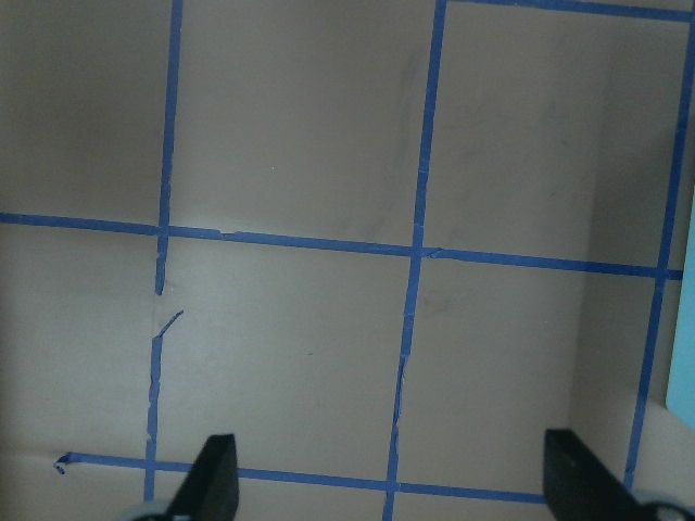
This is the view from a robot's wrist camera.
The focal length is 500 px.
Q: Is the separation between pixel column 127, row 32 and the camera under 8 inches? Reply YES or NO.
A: NO
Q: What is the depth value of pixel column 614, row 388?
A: Around 19.7 inches
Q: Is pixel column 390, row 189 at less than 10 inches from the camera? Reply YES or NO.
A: NO
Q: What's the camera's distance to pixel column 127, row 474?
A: Around 20.4 inches
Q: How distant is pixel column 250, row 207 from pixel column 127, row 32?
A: Around 7.9 inches
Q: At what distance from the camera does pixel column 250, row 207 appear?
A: Around 19.2 inches
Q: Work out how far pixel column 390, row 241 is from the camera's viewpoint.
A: Around 19.2 inches
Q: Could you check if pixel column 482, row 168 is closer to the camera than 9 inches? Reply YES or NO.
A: NO
